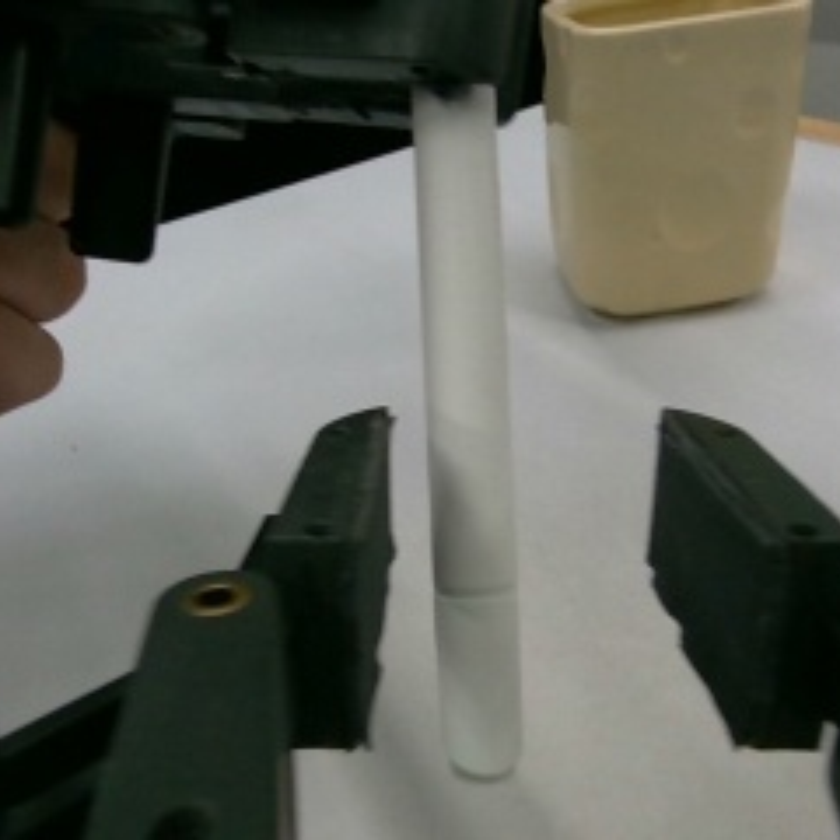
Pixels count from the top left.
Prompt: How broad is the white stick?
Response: Around 12 millimeters

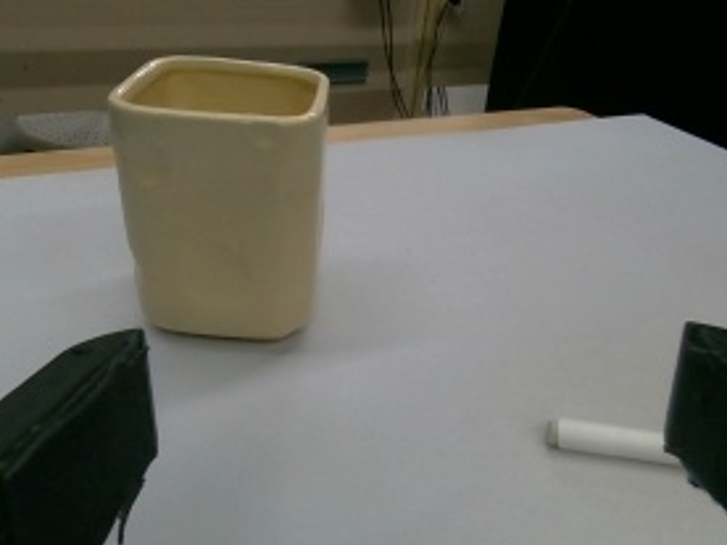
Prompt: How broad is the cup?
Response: Around 78 millimeters

